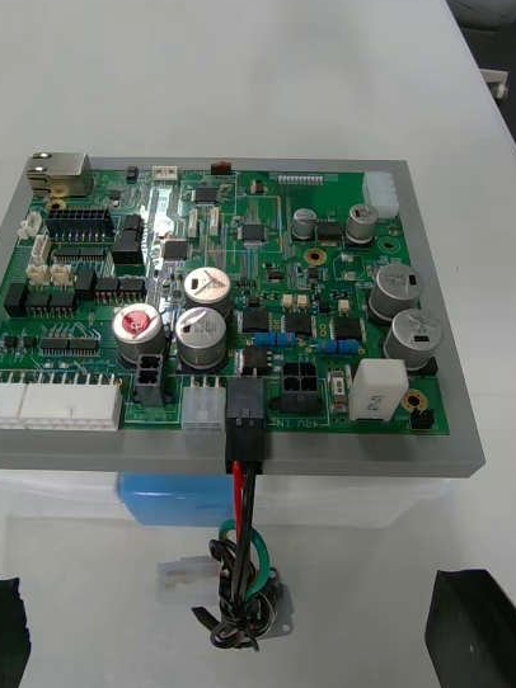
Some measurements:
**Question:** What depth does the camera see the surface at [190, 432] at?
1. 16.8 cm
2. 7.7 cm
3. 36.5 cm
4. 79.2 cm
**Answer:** 1

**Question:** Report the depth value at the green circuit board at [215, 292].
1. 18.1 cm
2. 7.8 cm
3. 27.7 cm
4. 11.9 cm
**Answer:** 1

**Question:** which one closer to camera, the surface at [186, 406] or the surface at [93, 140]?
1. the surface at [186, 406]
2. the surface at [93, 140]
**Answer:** 1

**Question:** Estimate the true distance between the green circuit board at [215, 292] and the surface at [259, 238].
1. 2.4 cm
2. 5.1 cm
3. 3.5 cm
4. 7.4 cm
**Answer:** 2

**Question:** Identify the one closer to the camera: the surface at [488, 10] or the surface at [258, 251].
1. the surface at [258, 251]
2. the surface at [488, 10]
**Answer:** 1

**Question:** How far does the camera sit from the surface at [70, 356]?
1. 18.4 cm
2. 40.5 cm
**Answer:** 1

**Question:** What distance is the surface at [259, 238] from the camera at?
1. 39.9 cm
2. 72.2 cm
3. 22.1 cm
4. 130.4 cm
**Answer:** 3

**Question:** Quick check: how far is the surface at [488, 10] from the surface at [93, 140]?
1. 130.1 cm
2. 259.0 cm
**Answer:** 1

